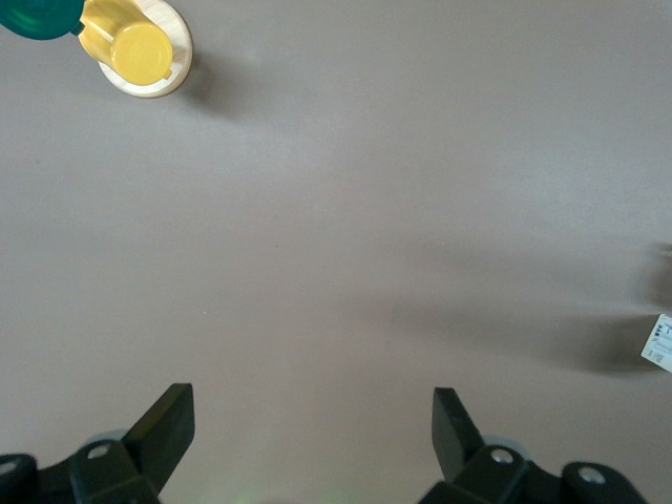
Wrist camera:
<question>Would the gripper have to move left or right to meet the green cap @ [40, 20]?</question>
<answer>left</answer>
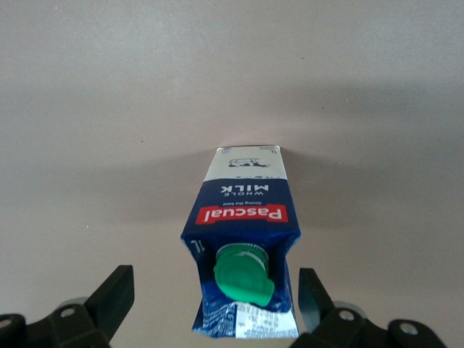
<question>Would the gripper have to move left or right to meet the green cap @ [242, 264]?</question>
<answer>right</answer>
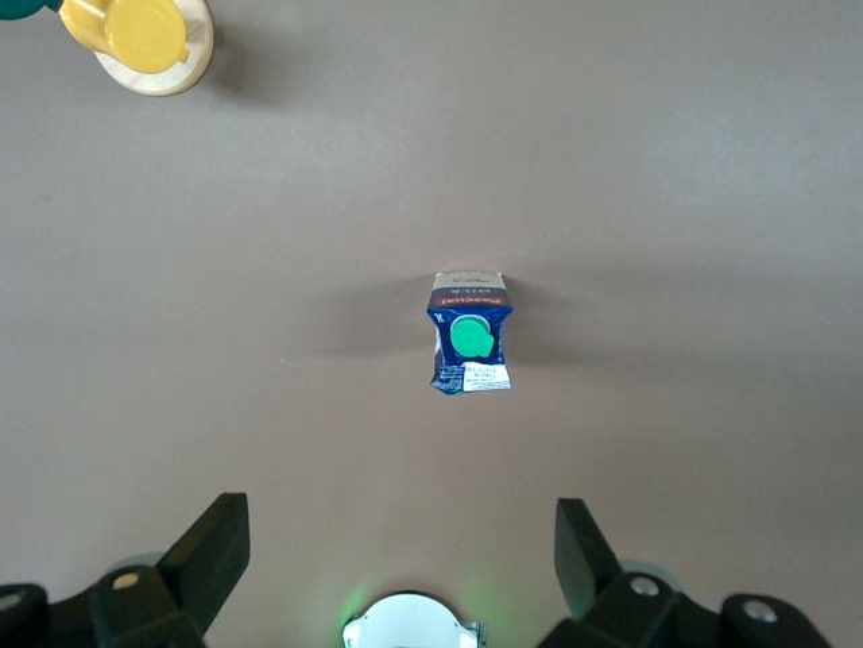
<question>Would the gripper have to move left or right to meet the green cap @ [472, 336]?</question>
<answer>right</answer>
